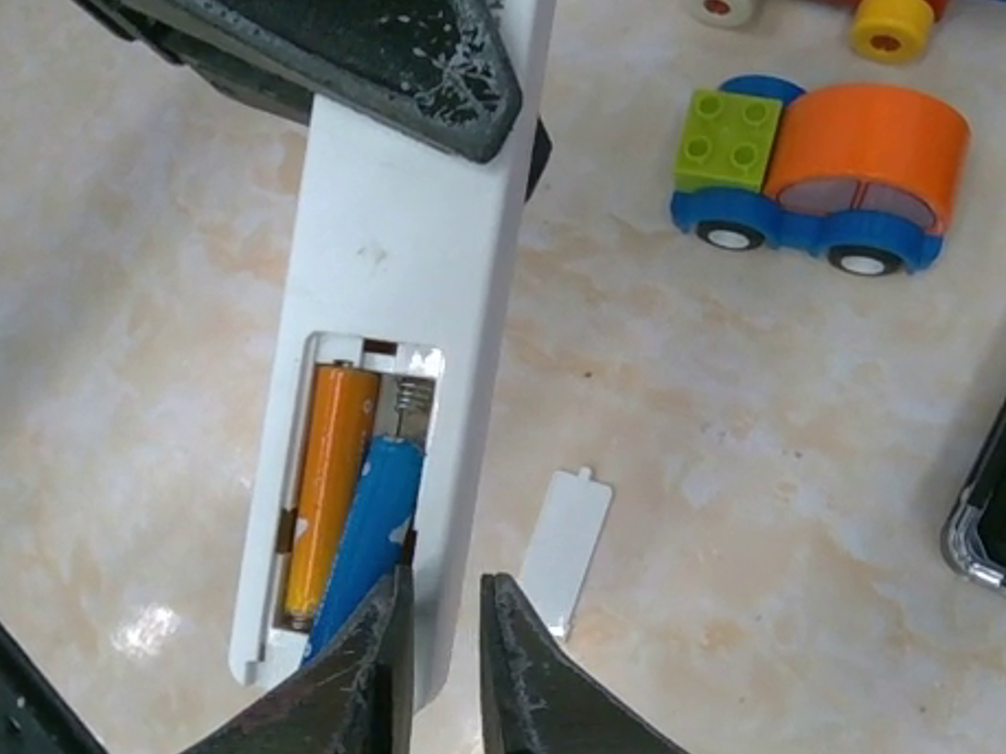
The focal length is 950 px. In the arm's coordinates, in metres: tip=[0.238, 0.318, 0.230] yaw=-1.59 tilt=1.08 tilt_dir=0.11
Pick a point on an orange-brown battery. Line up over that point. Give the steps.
Orange-brown battery: pixel (345, 391)
Going straight down, the gripper lands at: (459, 595)
Offset right in the picture ≈ -0.017 m
Offset up in the picture ≈ 0.034 m
Picture right, in the arm's axes = (cos(yaw), sin(yaw)) = (cos(-1.59), sin(-1.59)) = (-0.019, -1.000)
Picture up, in the arm's axes = (-sin(yaw), cos(yaw)) = (1.000, -0.019)
Move = offset right × picture right + offset up × picture up = -0.017 × (-0.019, -1.000) + 0.034 × (1.000, -0.019) = (0.034, 0.016) m
Target = tip + move = (0.238, 0.318) + (0.034, 0.016) = (0.272, 0.334) m
Distance to move = √(0.034² + 0.016²) = 0.038 m
Lined up to begin with (within 0.02 m)? 0.038 ≥ 0.02, so no
